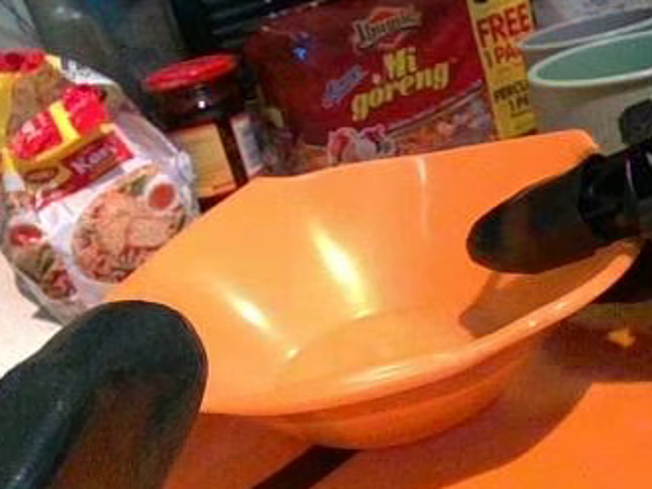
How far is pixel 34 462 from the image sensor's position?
0.218ft

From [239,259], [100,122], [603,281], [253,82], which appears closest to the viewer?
[603,281]

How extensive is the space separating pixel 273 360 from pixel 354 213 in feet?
0.25

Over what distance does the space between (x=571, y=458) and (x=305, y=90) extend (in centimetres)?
30.5

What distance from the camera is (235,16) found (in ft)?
2.13

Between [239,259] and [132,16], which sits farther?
[132,16]

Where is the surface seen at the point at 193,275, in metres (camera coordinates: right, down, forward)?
(-0.050, 0.012, 0.312)

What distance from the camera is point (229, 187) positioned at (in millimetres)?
511

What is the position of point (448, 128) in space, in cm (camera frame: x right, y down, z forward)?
(7.5, -7.1, 49.7)

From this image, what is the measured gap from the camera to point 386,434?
0.23 m

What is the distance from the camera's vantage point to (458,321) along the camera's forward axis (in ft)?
1.00

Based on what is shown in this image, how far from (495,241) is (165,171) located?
234mm

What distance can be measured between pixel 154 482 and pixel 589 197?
0.17m

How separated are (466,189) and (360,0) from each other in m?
0.19

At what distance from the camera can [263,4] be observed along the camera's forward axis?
25.72 inches

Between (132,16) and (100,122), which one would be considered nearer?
(100,122)

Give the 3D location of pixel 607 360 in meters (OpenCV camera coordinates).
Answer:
(0.090, 0.037, 0.253)

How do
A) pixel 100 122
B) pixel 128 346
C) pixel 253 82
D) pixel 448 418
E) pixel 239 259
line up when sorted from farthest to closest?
pixel 253 82 > pixel 100 122 > pixel 239 259 > pixel 448 418 > pixel 128 346

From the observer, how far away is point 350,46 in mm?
469

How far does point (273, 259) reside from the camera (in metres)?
0.33

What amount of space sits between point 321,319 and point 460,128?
220 mm

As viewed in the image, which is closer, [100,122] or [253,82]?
[100,122]

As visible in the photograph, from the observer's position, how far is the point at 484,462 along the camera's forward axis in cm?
22.8
